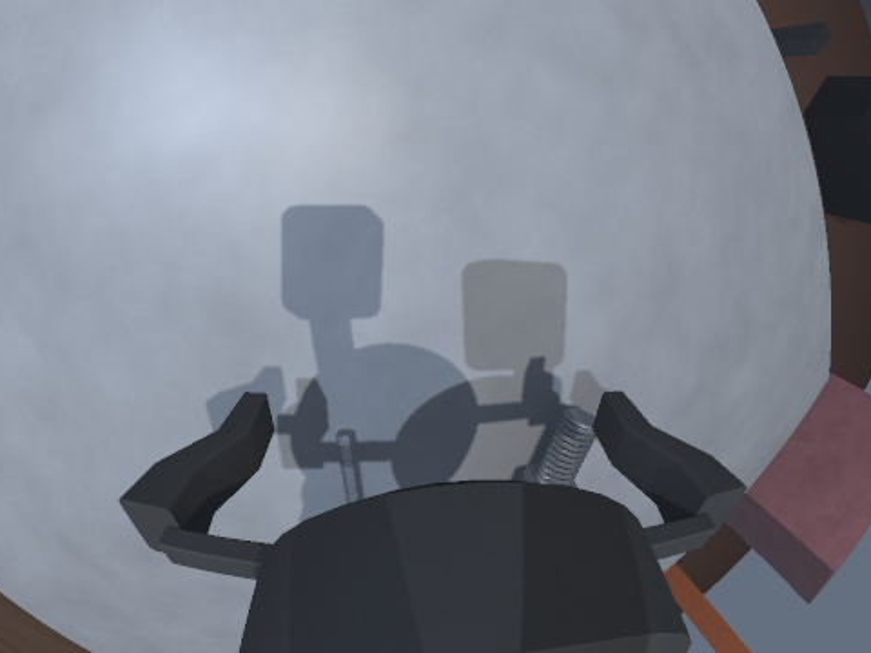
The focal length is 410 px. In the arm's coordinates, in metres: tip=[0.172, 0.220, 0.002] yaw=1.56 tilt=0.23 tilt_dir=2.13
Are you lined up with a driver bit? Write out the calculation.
Driver bit: at (349, 465)
Where the gripper would land: (408, 356)
Offset right in the picture ≈ -0.026 m
Offset up in the picture ≈ -0.047 m
Picture right, in the arm's axes = (cos(yaw), sin(yaw)) = (cos(1.56), sin(1.56)) = (0.011, 1.000)
Picture up, in the arm's axes = (-sin(yaw), cos(yaw)) = (-1.000, 0.011)
Move = offset right · picture right + offset up · picture up = -0.026 · (0.011, 1.000) + (-0.047) · (-1.000, 0.011) = (0.047, -0.027) m
Goal = tip + move = (0.172, 0.220) + (0.047, -0.027) = (0.219, 0.193) m
Length of the move = √(0.047² + (-0.027)²) = 0.054 m
Lined up (within 0.02 m)? 0.054 ≥ 0.02, so no
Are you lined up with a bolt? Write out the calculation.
Bolt: at (565, 450)
Where the gripper would land: (408, 356)
Offset right in the picture ≈ 0.070 m
Offset up in the picture ≈ -0.045 m
Picture right, in the arm's axes = (cos(yaw), sin(yaw)) = (cos(1.56), sin(1.56)) = (0.011, 1.000)
Picture up, in the arm's axes = (-sin(yaw), cos(yaw)) = (-1.000, 0.011)
Move = offset right · picture right + offset up · picture up = 0.070 · (0.011, 1.000) + (-0.045) · (-1.000, 0.011) = (0.046, 0.070) m
Goal = tip + move = (0.172, 0.220) + (0.046, 0.070) = (0.218, 0.290) m
Length of the move = √(0.046² + 0.070²) = 0.084 m
Lined up (within 0.02 m)? 0.084 ≥ 0.02, so no
